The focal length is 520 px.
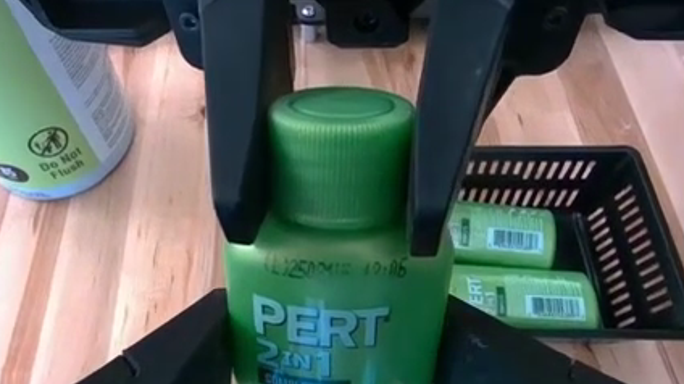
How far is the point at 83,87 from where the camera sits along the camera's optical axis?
0.301 m

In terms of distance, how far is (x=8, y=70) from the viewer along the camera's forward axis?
0.255 m

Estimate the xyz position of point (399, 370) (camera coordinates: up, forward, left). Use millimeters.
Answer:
(-30, 88, -10)

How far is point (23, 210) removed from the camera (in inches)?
13.33

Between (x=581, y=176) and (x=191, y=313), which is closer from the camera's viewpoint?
(x=191, y=313)

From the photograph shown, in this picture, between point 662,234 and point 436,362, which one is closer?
point 436,362

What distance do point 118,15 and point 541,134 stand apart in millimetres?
320

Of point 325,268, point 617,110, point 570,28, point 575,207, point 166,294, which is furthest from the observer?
point 617,110

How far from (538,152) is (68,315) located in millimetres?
296

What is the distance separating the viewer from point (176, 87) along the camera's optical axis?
0.404 meters

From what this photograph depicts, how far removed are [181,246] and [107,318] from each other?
0.064 metres

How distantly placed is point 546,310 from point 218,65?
0.254 metres

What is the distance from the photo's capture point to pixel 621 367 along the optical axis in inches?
11.90

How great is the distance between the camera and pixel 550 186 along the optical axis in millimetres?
335

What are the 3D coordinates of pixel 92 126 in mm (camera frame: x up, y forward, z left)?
(42, 320, 158)

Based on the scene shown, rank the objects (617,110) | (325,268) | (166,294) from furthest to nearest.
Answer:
(617,110), (166,294), (325,268)

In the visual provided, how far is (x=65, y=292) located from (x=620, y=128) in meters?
0.397

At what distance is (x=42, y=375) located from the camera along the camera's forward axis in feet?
0.916

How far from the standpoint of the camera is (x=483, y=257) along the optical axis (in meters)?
0.309

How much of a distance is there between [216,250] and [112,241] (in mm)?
71

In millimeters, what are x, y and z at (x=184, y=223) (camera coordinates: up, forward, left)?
(-21, 339, 105)

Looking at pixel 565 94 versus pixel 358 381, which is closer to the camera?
pixel 358 381

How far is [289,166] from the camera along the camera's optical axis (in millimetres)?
81
